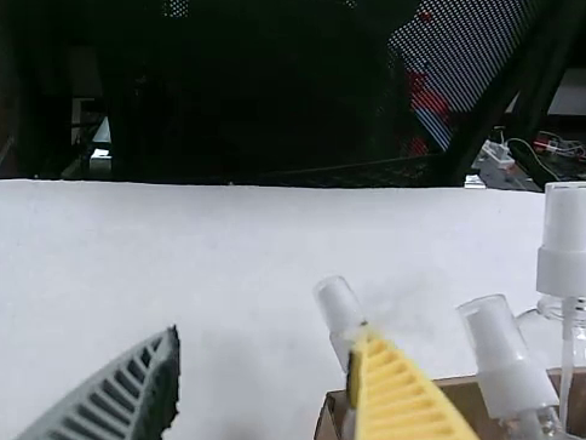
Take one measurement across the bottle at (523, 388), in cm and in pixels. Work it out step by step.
Actual span: about 2.0 cm
Edges: (486, 405), (548, 378)
Apparent span = sqrt((548 - 486)^2 + (405 - 378)^2) = 68 px
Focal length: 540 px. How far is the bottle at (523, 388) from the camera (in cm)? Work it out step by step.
Depth = focal length * actual span / apparent span = 540 * 2.0 / 68 = 15.9 cm
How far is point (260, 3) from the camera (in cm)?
46.7
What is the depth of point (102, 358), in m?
0.304
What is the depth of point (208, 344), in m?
0.315
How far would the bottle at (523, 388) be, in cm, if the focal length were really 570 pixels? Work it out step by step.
Depth = focal length * actual span / apparent span = 570 * 2.0 / 68 = 16.8 cm
